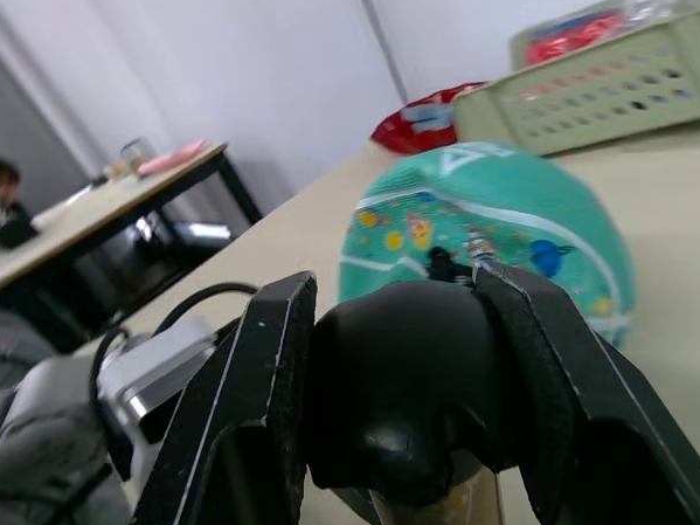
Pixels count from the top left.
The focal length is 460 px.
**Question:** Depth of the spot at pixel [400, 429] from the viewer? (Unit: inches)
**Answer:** 2.5 inches

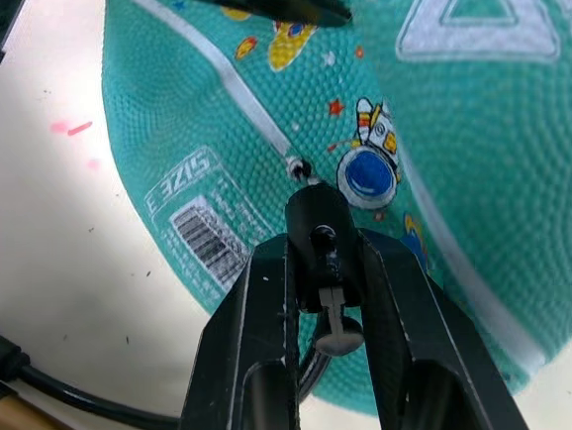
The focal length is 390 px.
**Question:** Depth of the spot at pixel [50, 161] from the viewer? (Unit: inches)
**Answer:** 8.5 inches

